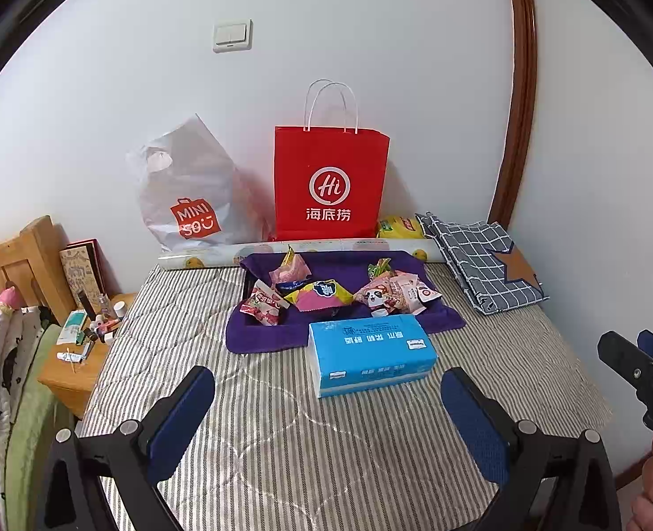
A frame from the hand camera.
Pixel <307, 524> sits 18.0 cm from the camera.
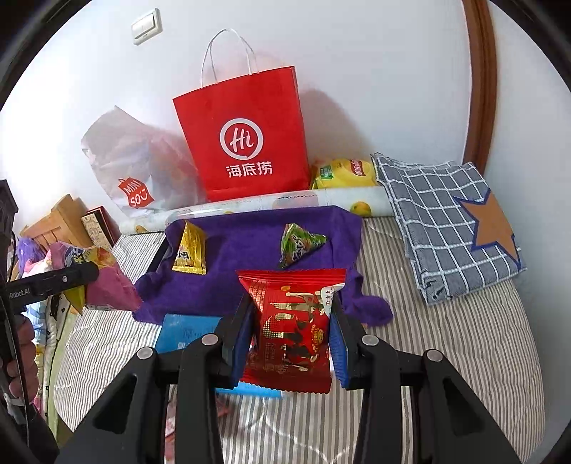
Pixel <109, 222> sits 68.9 cm from the camera.
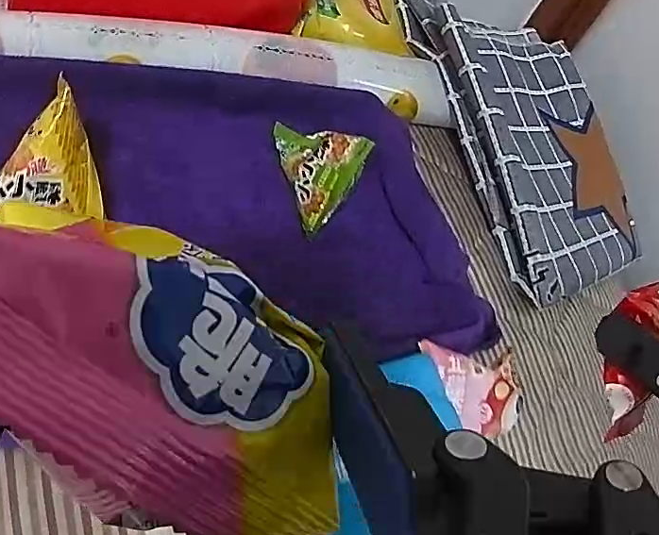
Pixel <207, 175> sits 36.2 cm from the camera.
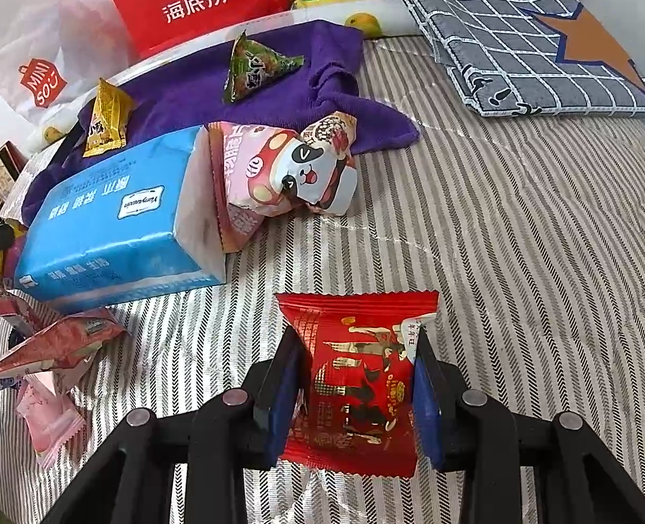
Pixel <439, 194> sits 18.7 cm from the camera.
